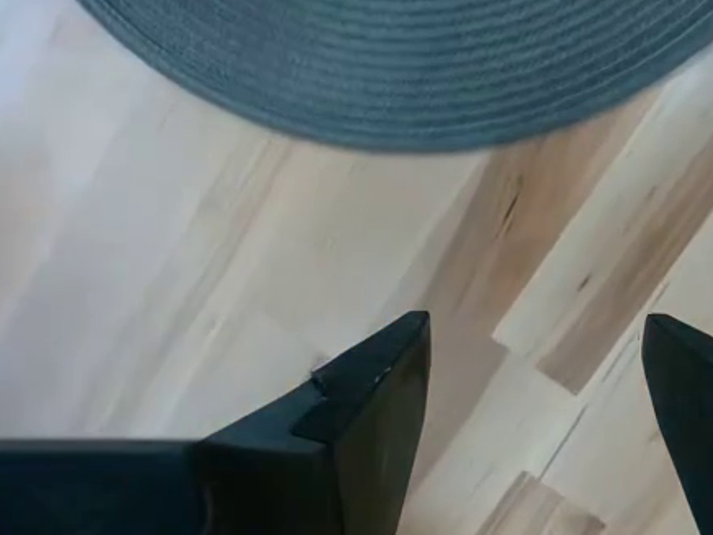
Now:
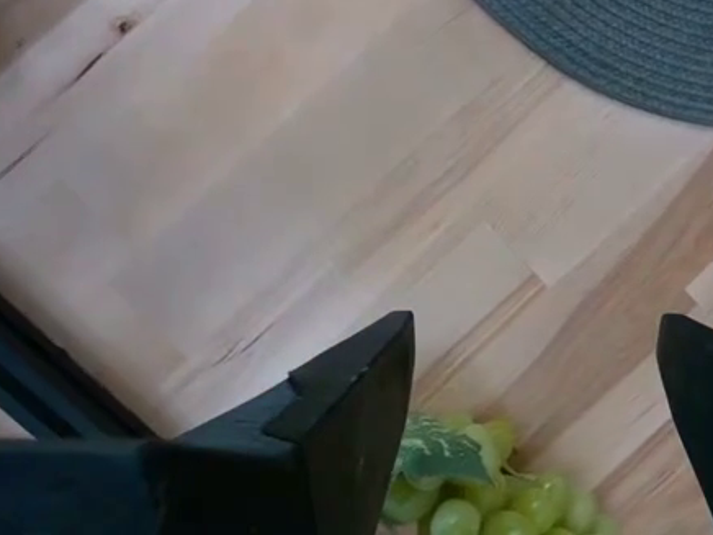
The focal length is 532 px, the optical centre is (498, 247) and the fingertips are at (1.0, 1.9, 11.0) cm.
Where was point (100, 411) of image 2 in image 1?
out of view
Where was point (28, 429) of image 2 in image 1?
out of view
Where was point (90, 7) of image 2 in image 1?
out of view
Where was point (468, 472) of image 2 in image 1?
out of view
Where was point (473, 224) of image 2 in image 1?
[247, 315]
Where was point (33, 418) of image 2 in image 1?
out of view
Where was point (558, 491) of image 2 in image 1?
out of view
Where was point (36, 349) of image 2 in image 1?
out of view
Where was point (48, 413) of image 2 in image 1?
out of view
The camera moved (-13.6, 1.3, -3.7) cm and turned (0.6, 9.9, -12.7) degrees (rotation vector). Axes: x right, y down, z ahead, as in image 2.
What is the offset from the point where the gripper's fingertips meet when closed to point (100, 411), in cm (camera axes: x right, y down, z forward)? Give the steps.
Same point in image 1: out of view, so can't triangulate
Depth ≈ 22.0 cm
Right of the camera ≈ -16.7 cm
Down from the camera ≈ 6.9 cm
Offset = (right, down, depth) - fingertips = (-16.7, 6.9, 22.0) - (1.0, 1.9, 11.0) = (-17.7, 5.0, 11.0) cm
If I closed now, would that point be between the fingertips? no
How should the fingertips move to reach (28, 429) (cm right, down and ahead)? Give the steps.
Same point in image 1: out of view, so can't triangulate
Depth ≈ 21.2 cm
Right of the camera ≈ -19.0 cm
Down from the camera ≈ 7.4 cm
Offset = (right, down, depth) - fingertips = (-19.0, 7.4, 21.2) - (1.0, 1.9, 11.0) = (-20.0, 5.5, 10.2) cm
If I closed now, would that point be between the fingertips? no
